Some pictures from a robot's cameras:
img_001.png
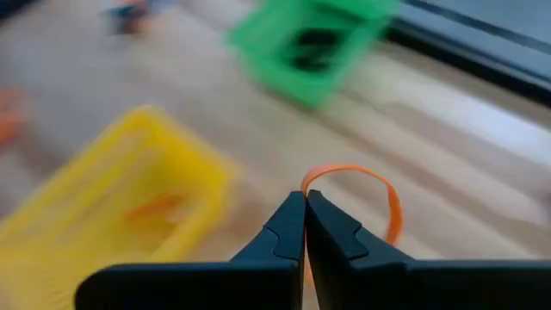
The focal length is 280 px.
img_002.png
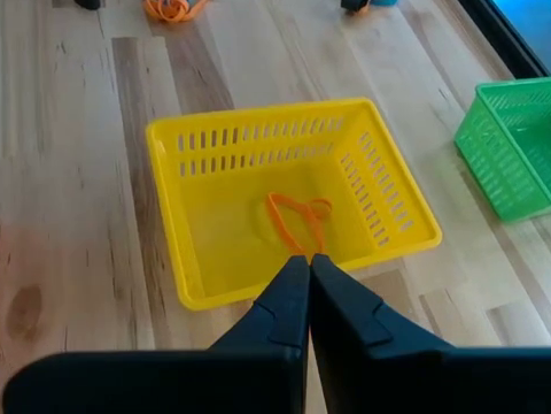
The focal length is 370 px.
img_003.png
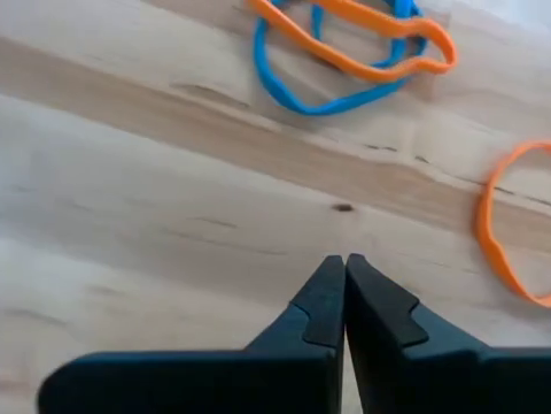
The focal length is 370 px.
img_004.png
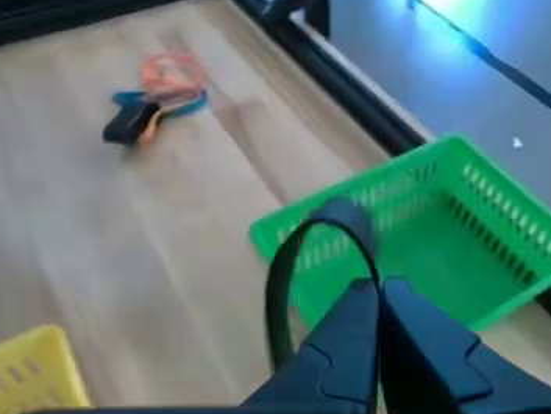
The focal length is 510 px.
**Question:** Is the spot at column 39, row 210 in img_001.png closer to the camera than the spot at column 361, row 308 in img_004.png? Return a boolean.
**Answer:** False

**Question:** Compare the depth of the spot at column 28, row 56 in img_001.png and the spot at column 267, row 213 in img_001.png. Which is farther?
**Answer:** The spot at column 28, row 56 in img_001.png.

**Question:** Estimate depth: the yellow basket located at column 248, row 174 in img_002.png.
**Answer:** 273 mm.

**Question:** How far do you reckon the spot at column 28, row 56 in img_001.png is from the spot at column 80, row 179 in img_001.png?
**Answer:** 270 mm.

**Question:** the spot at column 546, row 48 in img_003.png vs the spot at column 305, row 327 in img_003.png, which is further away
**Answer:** The spot at column 546, row 48 in img_003.png.

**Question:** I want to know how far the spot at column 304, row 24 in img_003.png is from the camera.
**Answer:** 131 mm.

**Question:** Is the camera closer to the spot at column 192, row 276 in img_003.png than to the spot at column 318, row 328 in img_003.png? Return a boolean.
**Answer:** False

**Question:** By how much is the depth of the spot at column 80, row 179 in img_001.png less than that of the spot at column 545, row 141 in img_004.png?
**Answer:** 1421 mm.

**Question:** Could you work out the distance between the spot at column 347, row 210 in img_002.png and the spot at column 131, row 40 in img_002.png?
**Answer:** 231 mm.

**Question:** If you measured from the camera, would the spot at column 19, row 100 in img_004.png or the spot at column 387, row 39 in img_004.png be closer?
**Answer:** The spot at column 19, row 100 in img_004.png.

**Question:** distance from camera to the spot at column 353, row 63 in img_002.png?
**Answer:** 362 mm.

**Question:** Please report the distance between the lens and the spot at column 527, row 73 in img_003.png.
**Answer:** 138 mm.

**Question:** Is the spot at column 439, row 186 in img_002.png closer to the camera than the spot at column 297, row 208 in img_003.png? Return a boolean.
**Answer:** False

